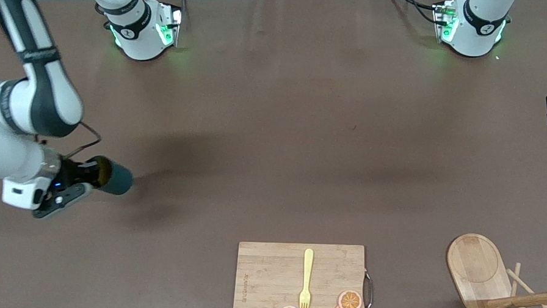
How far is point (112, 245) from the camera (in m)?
1.083
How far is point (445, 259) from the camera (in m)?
1.051
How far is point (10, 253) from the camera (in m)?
1.078
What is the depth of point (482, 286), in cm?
101.8
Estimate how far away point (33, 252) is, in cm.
107.9
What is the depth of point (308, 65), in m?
1.261
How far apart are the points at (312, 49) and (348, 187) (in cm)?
47.7
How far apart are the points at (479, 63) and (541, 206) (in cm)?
47.8
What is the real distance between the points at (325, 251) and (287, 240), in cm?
10.8
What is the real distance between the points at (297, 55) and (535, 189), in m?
0.805
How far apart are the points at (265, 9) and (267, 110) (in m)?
0.375
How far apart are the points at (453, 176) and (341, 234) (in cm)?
36.2
